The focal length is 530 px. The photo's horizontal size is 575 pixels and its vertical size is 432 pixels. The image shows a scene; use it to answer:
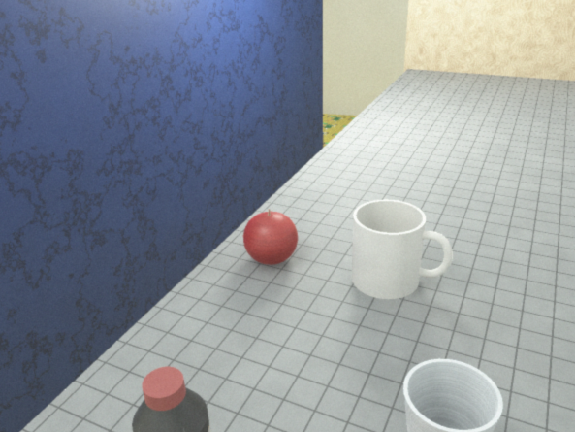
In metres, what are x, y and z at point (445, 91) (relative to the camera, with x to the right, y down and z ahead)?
(0.420, -0.330, 1.403)

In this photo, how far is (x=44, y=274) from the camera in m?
0.85

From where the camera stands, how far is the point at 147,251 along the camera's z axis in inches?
42.98

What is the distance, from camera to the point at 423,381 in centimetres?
45.0

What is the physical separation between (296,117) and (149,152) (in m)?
0.70

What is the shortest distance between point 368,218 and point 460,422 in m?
0.29

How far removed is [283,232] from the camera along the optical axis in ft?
2.26

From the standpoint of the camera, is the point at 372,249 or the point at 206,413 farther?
the point at 372,249

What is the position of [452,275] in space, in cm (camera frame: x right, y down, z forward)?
(21.5, 7.7, 69.0)

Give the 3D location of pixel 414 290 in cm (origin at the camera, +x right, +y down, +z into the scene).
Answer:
(15.9, 9.4, 66.3)

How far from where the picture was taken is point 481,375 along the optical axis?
0.43 m

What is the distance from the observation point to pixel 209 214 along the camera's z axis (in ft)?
4.22

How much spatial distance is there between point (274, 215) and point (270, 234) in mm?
34

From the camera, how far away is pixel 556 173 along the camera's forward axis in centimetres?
94.5

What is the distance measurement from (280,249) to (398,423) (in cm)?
27.2

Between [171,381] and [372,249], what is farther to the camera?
[372,249]

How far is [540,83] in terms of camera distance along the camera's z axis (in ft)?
4.73

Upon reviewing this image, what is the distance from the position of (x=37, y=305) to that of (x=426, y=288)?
614 millimetres

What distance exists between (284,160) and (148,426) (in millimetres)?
1290

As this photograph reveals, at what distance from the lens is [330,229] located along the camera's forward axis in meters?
0.80
